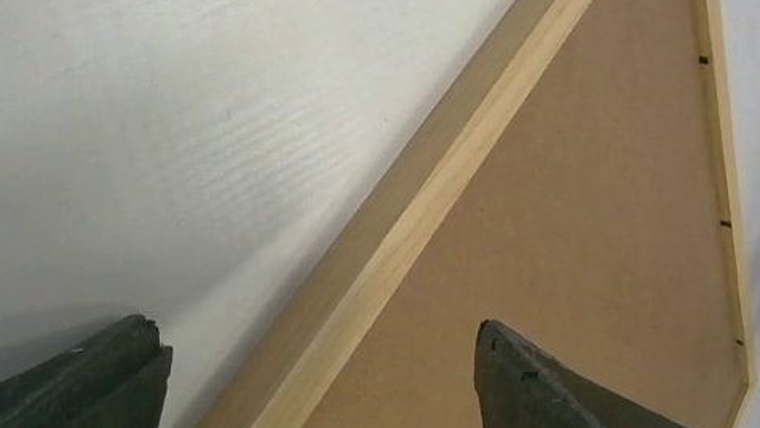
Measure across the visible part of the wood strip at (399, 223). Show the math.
Real size ~ 2.1 cm
Endpoints: (366, 200), (426, 242)
Size in the image = sqrt((426 - 366)**2 + (242 - 200)**2) = 73 px
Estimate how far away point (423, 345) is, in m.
0.218
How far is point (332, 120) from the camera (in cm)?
17.4
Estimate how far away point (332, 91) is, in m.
0.172
